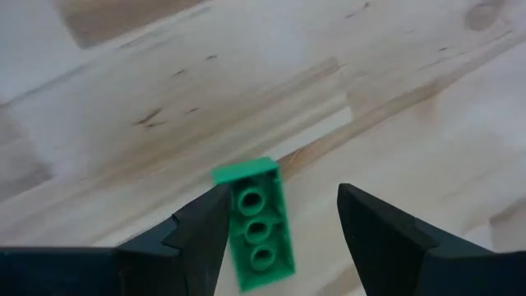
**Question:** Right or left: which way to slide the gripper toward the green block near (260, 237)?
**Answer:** left

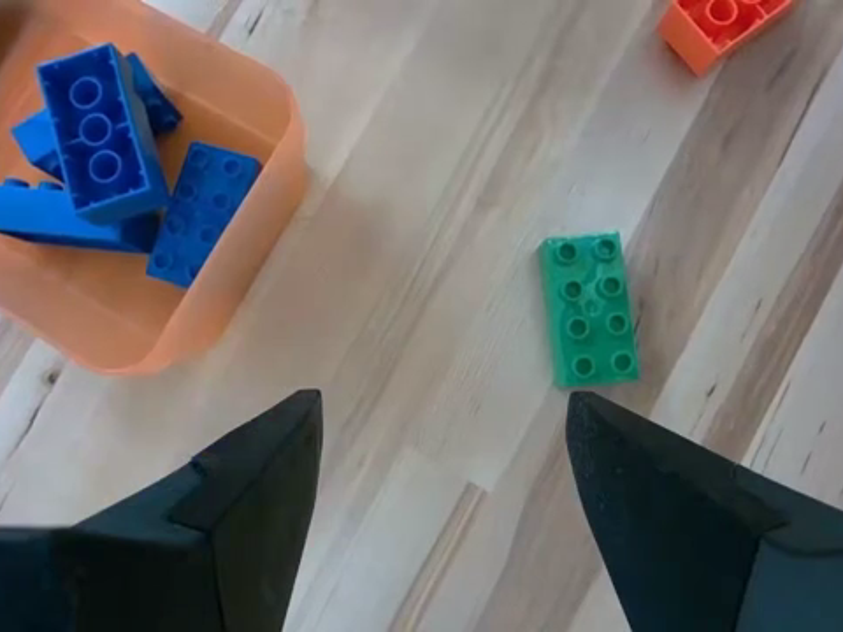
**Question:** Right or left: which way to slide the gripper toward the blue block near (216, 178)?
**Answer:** left

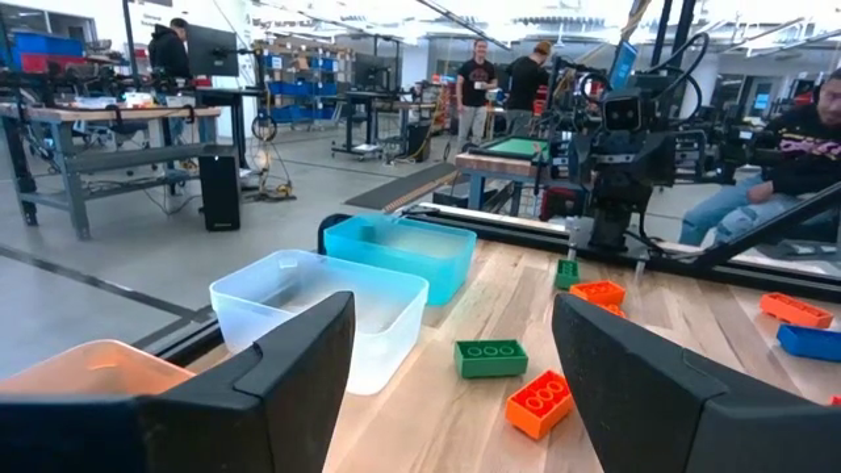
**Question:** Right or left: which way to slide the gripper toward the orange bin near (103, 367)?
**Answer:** left

